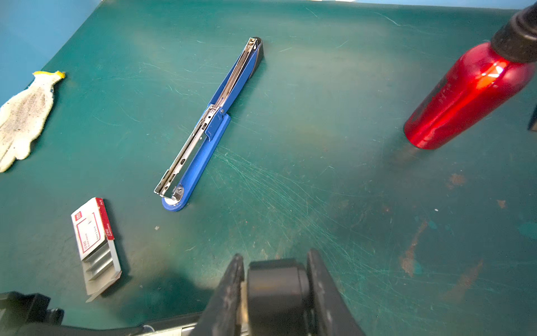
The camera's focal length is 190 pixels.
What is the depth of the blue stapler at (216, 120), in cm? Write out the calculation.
True size ≈ 28.0 cm
Edge pixels: (164, 206), (262, 45)
Apparent size = √((262 − 164)² + (206 − 45)²) = 188 px
Distance from the camera = focal length × true size ÷ apparent size = 190 × 28.0 ÷ 188 = 28.3 cm
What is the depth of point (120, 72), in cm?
39.8
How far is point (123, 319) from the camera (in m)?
0.221
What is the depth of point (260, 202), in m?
0.243
